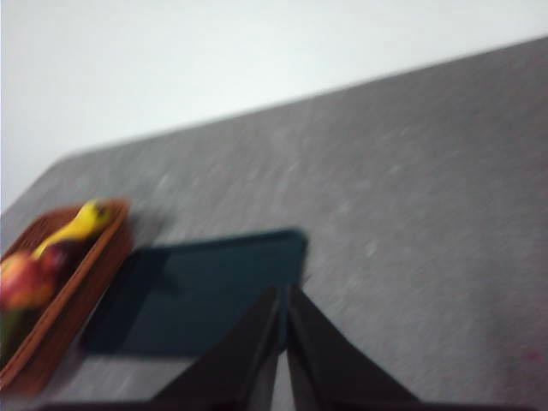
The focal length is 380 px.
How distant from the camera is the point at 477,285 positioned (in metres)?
0.341

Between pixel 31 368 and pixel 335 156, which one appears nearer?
pixel 31 368

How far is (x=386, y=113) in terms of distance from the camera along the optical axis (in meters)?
0.596

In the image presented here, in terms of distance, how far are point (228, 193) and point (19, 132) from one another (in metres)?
0.680

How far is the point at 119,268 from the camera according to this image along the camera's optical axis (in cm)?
54.3

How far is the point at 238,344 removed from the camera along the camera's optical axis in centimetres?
8.5

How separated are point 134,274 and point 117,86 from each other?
0.466 m

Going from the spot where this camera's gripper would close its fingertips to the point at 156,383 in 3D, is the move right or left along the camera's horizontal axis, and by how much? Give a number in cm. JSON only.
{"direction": "left", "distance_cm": 12.4}

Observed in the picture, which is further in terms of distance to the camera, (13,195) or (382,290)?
(13,195)

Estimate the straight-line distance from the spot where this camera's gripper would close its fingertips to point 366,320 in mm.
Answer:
255

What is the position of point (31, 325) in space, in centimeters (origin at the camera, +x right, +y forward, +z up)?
(-29.3, 45.5, -14.3)

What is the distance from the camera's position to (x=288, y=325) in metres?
0.108

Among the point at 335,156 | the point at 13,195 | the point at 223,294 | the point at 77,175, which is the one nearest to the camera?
the point at 223,294

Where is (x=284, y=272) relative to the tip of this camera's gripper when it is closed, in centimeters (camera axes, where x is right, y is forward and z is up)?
(0.3, 30.4, -4.6)

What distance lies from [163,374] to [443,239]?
31.2cm

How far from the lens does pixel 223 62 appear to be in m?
0.729

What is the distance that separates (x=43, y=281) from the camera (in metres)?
0.466

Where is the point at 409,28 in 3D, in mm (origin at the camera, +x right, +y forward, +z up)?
(209, 631, 286)

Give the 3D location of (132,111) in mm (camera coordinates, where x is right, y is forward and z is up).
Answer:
(-323, 844, 202)

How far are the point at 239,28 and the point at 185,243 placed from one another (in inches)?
15.64

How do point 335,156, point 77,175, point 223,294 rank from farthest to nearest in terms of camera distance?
point 77,175
point 335,156
point 223,294

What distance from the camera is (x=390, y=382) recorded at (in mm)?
72

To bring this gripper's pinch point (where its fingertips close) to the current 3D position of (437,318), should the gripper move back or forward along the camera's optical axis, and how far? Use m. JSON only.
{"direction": "forward", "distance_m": 0.209}

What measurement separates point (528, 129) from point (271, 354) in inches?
19.00

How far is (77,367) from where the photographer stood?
17.21 inches

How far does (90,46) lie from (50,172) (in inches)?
13.25

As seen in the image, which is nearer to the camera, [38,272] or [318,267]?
[318,267]
